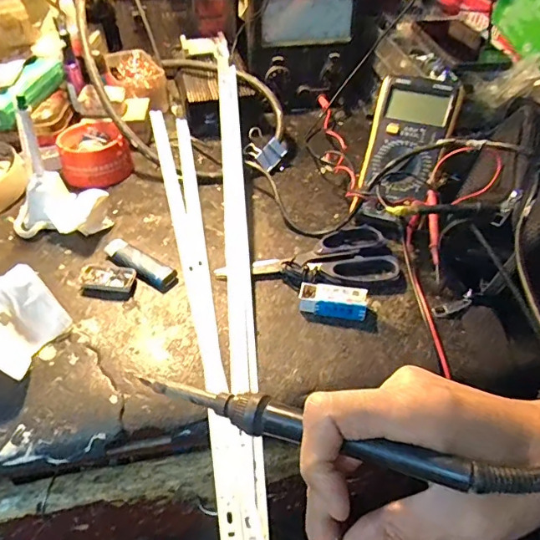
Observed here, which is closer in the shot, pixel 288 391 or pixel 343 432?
pixel 343 432

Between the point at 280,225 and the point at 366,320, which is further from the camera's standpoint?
the point at 280,225

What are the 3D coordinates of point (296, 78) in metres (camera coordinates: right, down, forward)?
(0.039, -0.284, 0.692)

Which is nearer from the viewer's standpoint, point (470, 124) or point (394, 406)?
point (394, 406)

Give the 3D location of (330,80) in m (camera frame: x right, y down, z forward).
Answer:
(0.092, -0.287, 0.708)

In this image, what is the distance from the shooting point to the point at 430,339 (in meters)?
0.412

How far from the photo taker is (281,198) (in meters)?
0.565

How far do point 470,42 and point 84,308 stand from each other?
0.730 meters

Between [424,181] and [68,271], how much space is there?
0.378 metres

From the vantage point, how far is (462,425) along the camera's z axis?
209mm

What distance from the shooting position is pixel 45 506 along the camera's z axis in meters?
0.380

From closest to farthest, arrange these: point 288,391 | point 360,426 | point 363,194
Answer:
point 360,426 → point 288,391 → point 363,194

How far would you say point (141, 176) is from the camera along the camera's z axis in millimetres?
605

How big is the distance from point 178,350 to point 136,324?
4.9 cm

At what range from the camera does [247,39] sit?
68.3 centimetres

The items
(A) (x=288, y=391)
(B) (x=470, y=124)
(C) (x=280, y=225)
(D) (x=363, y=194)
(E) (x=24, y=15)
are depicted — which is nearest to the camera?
(A) (x=288, y=391)

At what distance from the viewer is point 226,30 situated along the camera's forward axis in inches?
29.52

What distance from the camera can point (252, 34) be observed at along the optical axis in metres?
0.663

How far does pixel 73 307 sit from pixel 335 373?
9.66 inches

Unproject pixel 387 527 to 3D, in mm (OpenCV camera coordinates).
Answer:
(54, 118, 214)

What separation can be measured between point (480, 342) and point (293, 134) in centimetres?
41.8

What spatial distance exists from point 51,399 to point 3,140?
0.382 m

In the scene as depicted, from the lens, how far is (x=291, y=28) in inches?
25.99
